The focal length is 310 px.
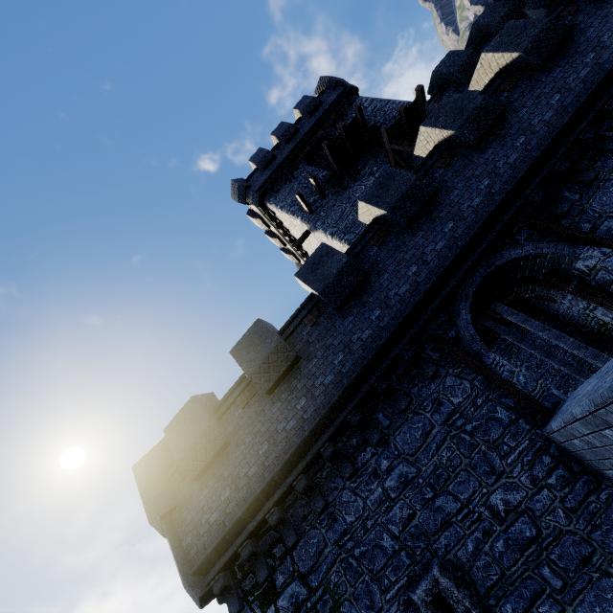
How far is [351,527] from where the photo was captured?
21.9 ft

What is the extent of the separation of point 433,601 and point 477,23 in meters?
21.2

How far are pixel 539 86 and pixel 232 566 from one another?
15.0m

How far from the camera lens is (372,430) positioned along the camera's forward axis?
7.18m

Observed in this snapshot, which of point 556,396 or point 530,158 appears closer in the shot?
point 556,396

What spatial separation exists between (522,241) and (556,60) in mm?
5762

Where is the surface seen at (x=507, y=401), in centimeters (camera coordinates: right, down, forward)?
(414, 196, 632)

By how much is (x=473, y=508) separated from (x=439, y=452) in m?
1.06

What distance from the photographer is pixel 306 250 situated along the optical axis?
82.8 ft

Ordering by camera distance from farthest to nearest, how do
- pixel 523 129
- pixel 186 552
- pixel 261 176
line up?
pixel 261 176 → pixel 523 129 → pixel 186 552

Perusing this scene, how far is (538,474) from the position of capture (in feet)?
18.5

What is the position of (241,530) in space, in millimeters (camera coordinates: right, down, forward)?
(-1555, 5379, 7371)

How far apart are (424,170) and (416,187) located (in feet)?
3.40

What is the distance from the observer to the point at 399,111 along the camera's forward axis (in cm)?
1505

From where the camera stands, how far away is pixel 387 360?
7402mm

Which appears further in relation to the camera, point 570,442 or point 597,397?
point 570,442

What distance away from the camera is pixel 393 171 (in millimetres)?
9070

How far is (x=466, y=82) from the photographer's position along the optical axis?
44.8 feet

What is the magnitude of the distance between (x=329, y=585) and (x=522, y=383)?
5787 millimetres

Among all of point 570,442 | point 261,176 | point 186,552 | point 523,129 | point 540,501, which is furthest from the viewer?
point 261,176

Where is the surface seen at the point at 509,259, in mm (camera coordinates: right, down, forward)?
(4887, -1144, 7395)

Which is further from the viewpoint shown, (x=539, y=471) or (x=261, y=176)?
(x=261, y=176)

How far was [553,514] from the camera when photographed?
535cm
